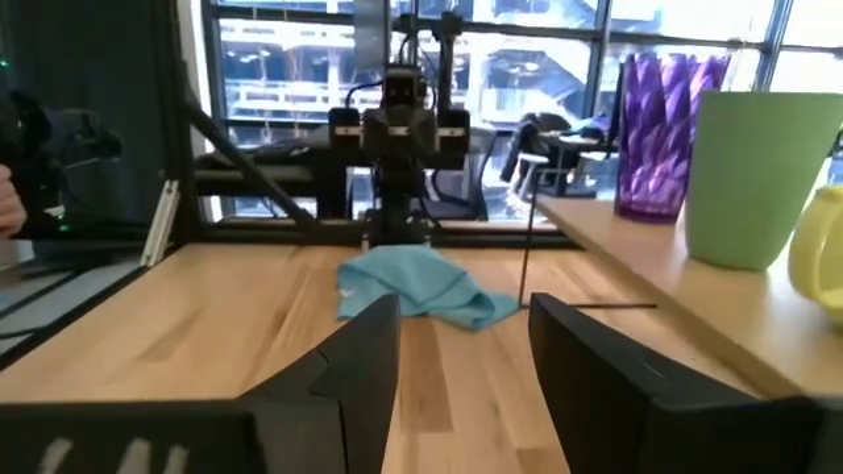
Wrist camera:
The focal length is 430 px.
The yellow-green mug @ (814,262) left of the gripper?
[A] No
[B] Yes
[A] No
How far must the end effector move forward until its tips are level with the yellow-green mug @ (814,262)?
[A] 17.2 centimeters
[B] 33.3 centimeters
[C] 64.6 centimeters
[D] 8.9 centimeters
[D] 8.9 centimeters
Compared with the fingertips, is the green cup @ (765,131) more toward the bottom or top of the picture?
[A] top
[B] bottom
[A] top
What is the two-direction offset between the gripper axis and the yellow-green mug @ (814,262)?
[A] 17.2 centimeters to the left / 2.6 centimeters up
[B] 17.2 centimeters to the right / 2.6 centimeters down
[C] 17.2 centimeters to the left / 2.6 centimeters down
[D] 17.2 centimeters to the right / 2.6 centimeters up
[B] 17.2 centimeters to the right / 2.6 centimeters down
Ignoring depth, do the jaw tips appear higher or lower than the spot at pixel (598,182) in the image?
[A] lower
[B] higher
[A] lower
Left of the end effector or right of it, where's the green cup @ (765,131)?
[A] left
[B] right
[B] right
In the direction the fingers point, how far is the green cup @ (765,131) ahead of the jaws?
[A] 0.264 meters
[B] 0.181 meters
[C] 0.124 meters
[B] 0.181 meters
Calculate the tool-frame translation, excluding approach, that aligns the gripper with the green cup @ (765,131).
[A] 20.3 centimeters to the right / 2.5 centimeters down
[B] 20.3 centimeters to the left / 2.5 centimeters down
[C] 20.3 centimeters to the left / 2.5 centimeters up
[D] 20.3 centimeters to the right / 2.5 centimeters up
[D] 20.3 centimeters to the right / 2.5 centimeters up
